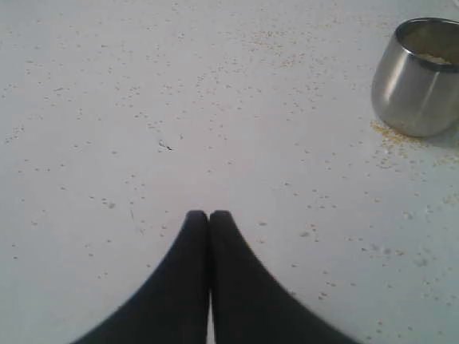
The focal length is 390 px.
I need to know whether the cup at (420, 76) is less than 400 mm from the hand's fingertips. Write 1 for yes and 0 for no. 1
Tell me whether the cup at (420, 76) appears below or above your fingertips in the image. above
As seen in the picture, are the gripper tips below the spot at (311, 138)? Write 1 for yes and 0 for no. 1
